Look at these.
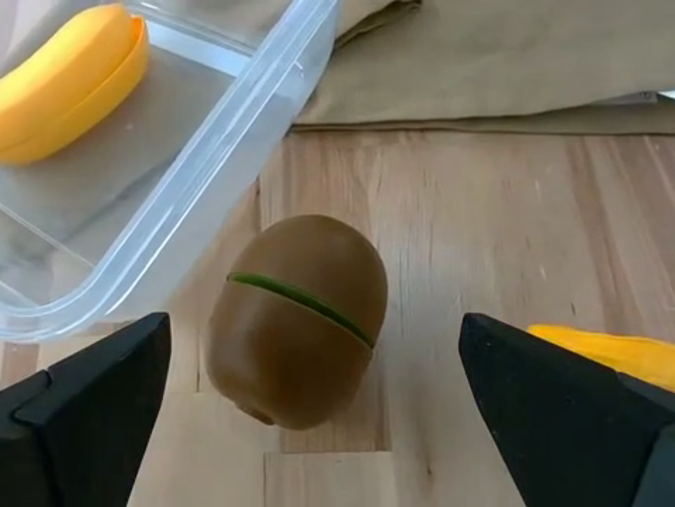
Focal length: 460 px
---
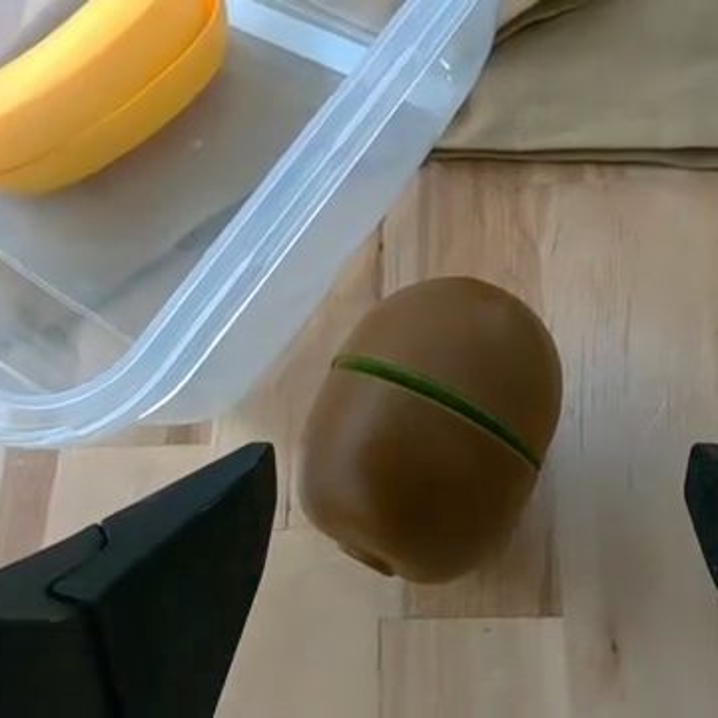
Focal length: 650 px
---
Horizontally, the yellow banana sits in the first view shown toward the left.
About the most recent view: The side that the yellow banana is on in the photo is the left.
